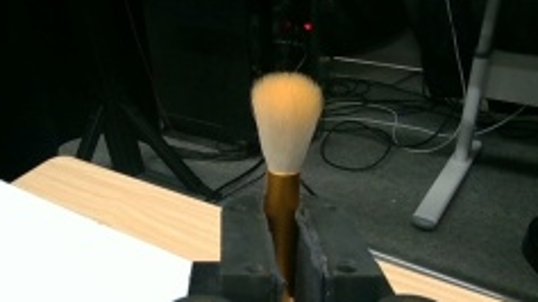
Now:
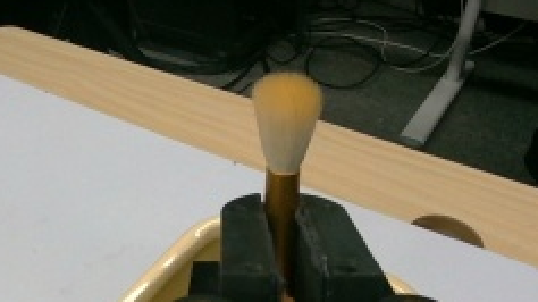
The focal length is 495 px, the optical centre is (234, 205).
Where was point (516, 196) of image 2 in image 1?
out of view
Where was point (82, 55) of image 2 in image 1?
[125, 183]
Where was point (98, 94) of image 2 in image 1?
[140, 220]
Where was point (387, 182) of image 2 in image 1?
hidden
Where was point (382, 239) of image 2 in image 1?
out of view
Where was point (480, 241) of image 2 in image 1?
out of view
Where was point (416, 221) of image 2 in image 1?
out of view
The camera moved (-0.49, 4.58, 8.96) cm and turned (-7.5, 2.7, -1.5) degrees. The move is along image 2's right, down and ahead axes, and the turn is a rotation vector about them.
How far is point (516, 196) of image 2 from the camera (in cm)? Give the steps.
Match in image 1: out of view, so can't triangulate
Estimated depth ≈ 35.0 cm
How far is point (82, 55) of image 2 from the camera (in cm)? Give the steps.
Match in image 1: (125, 183)
Lens distortion: small
Corrected for the turn = (125, 183) rotated by (7.5, -2.7, 1.5) degrees = (100, 113)
Shift in y = 113 − 55 = 58 px
Pixels from centre = 113 − 205 = -92 px
Depth = (focal length × move down − pixels from centre × move ahead) / shift = (495 × 4.58 − (-92) × 8.96) / 58 = (2267.1 − (-824.32)) / 58 = 3091.42 / 58 = 53.3 cm
